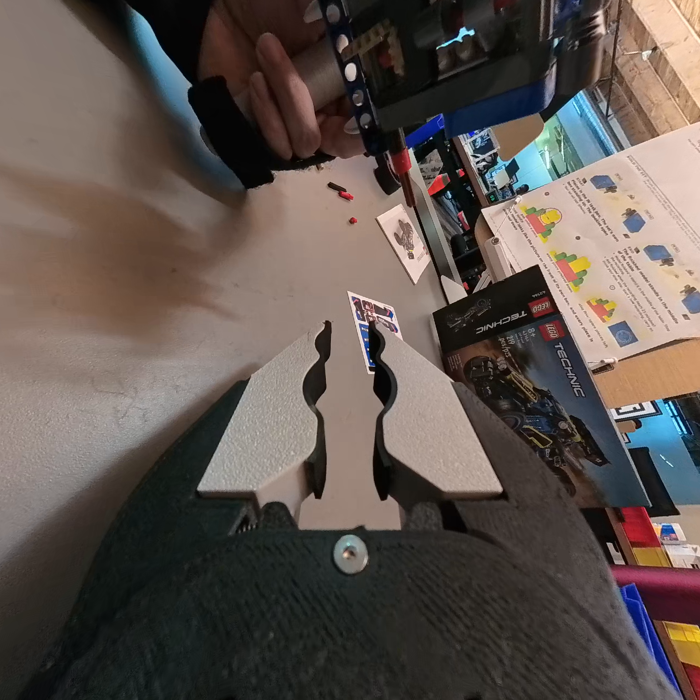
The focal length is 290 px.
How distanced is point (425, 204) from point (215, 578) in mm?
740

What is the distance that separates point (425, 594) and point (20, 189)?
17.9 centimetres

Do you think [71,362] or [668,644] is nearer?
[71,362]

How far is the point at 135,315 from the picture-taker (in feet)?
0.412

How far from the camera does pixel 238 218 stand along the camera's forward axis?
194mm

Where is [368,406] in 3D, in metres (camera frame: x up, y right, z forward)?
(-0.045, 0.014, 0.233)

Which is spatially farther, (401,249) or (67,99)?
(401,249)

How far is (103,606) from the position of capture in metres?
0.047

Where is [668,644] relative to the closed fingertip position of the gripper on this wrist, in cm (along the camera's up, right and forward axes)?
(-119.8, 128.0, 102.9)

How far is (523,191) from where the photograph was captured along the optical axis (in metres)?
4.436

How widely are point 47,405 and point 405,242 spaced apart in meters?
0.431

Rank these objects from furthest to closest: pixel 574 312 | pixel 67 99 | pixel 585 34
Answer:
pixel 574 312 → pixel 67 99 → pixel 585 34

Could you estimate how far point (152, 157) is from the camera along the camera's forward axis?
0.520 feet

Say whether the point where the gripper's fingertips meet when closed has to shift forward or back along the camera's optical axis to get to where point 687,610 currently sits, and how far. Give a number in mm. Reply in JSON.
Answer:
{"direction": "forward", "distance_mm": 226}

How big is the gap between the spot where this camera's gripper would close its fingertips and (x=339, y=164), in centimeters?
29.3

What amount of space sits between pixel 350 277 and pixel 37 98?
0.210 meters

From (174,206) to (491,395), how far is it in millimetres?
349

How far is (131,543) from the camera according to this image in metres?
0.054

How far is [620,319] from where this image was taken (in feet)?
1.307

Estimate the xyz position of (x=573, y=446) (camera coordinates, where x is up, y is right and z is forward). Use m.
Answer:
(-0.097, 0.224, 0.294)

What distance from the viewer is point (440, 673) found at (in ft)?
0.126

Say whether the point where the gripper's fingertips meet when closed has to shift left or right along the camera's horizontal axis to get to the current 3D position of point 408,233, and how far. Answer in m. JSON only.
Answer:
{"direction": "right", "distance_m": 0.091}

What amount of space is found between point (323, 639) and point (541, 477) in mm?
54

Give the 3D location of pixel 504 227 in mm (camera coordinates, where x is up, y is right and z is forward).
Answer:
(190, 239, 455)

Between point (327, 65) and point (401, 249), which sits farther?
point (401, 249)

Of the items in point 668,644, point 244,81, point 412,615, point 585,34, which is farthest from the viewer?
point 668,644

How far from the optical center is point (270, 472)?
2.63 inches
